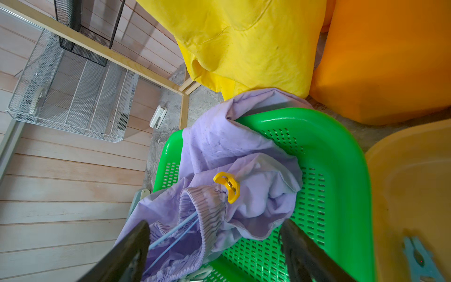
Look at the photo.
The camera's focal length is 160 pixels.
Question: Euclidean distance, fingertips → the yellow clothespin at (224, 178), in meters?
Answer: 0.086 m.

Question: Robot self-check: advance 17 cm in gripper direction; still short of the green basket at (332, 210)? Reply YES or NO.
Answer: NO.

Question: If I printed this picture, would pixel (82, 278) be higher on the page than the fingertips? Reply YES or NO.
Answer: NO.

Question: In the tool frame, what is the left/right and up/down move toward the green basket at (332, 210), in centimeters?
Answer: 14.5 cm right and 7.6 cm down.

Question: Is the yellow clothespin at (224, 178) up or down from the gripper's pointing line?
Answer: Down.

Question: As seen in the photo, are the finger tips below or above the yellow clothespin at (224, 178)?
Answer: Below.

